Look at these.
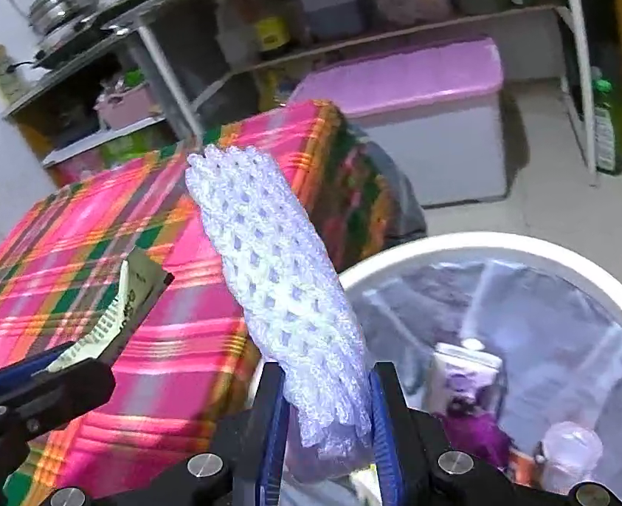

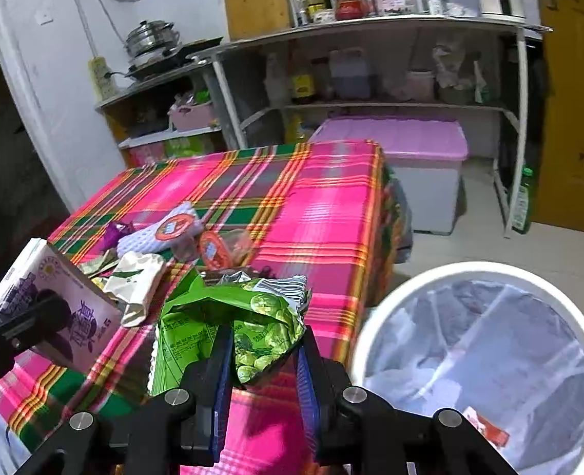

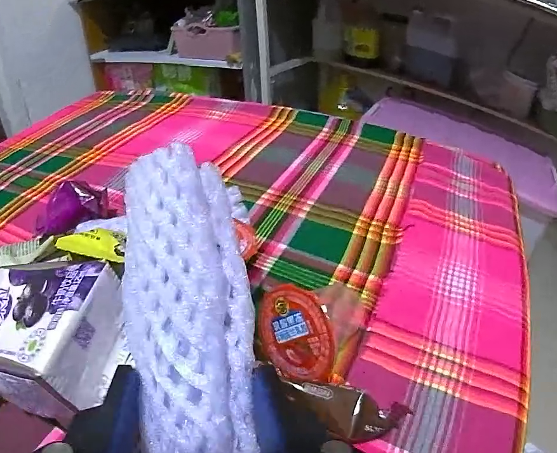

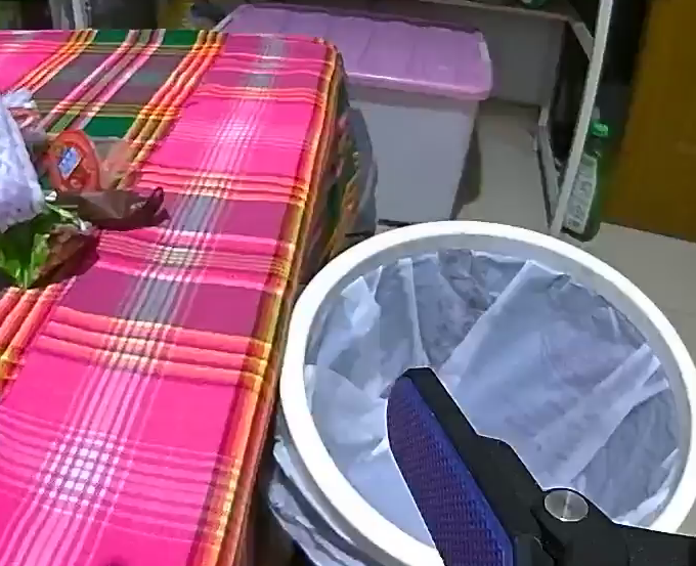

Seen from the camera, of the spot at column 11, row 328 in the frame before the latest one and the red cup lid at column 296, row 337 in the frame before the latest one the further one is the red cup lid at column 296, row 337 in the frame before the latest one.
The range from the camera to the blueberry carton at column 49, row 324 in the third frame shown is 4.5 in.
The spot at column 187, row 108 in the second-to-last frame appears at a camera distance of 18.3 in.
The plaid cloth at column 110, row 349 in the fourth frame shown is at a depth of 10.5 in.
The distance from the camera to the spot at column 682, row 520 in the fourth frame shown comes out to 10.3 in.
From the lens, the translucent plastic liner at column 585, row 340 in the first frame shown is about 9.9 in away.
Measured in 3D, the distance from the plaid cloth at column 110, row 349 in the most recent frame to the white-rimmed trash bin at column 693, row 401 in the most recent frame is 12.3 in.
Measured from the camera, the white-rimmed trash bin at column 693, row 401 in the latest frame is 12.5 in away.
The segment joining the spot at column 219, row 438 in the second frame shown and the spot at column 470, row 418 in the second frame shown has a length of 13.3 in.
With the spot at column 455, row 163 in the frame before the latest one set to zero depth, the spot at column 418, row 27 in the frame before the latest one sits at 24.3 in.
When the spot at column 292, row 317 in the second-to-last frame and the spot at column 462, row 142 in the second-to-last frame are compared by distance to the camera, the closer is the spot at column 292, row 317 in the second-to-last frame.
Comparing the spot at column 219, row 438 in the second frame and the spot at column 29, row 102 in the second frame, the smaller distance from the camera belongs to the spot at column 219, row 438 in the second frame.
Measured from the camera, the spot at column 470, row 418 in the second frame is 10.7 in away.
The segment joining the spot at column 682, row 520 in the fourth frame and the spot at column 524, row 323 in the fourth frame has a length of 7.6 in.
